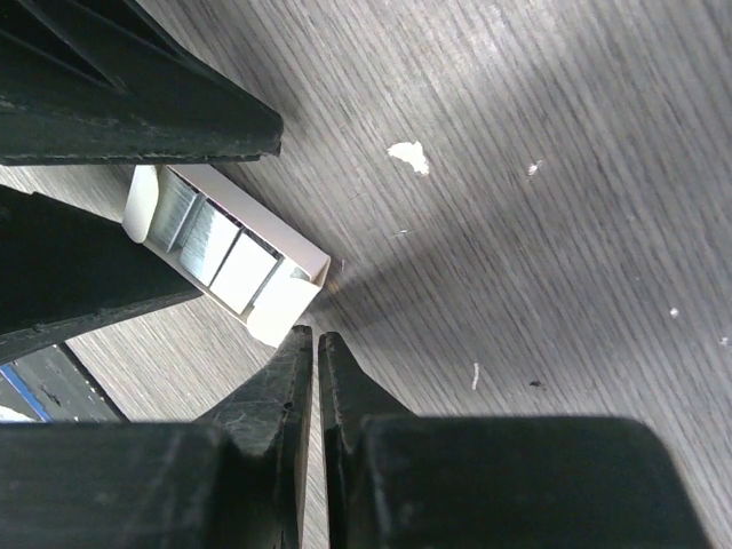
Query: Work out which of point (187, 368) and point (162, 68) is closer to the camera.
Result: point (162, 68)
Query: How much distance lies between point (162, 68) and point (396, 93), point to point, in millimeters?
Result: roughly 50 millimetres
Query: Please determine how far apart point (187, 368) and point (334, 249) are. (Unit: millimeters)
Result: roughly 94 millimetres
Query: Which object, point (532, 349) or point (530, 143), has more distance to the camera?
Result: point (532, 349)
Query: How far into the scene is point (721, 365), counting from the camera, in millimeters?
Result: roughly 116 millimetres
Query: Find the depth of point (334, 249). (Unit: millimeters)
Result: roughly 138 millimetres
